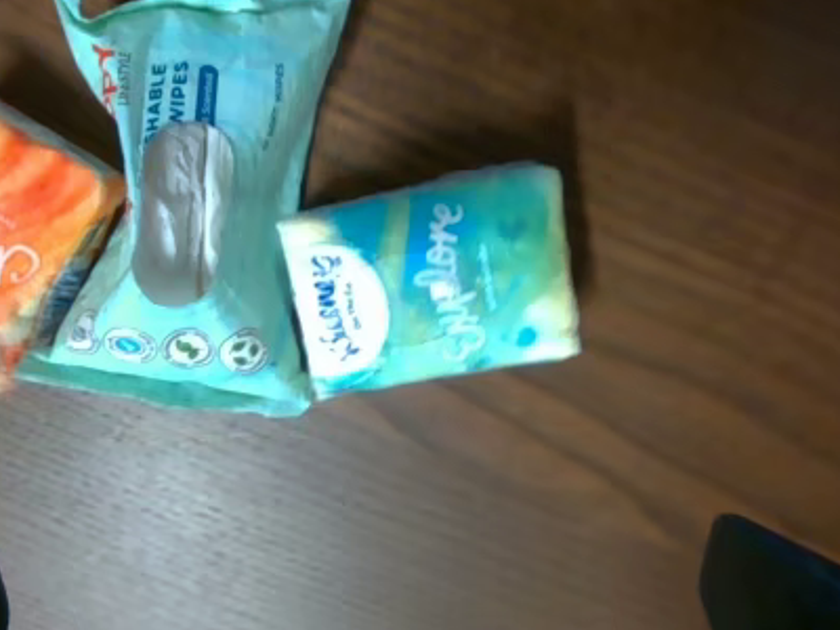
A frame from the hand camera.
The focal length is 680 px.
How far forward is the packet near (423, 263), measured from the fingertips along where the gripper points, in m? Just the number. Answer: 0.096
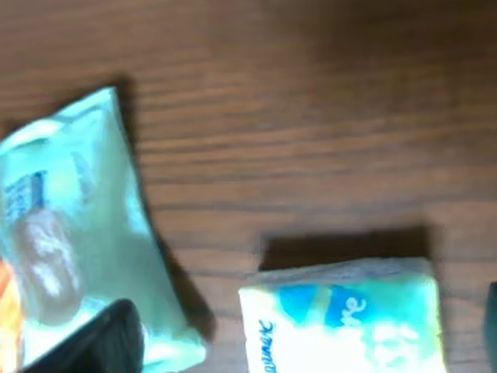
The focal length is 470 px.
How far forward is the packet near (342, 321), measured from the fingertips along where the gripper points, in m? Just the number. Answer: 0.056
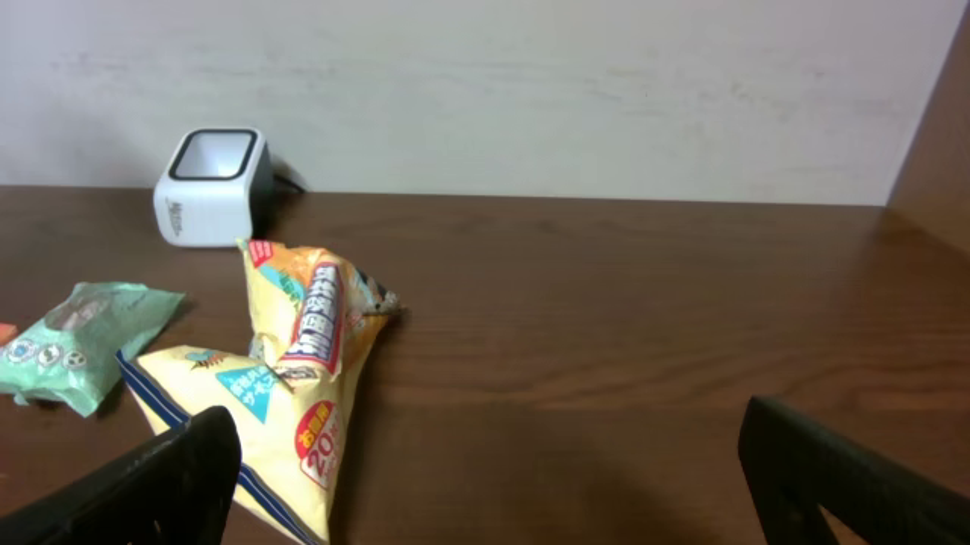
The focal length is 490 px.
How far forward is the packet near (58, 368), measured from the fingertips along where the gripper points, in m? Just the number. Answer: 0.164
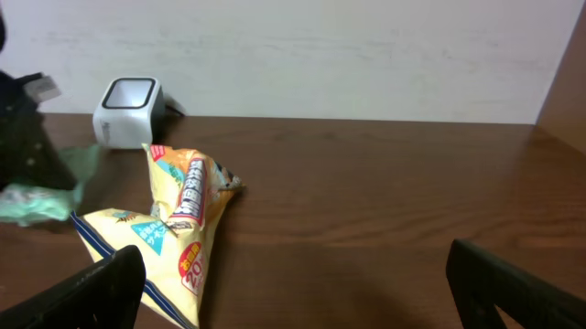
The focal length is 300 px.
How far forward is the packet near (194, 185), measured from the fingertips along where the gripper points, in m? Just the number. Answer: 0.166
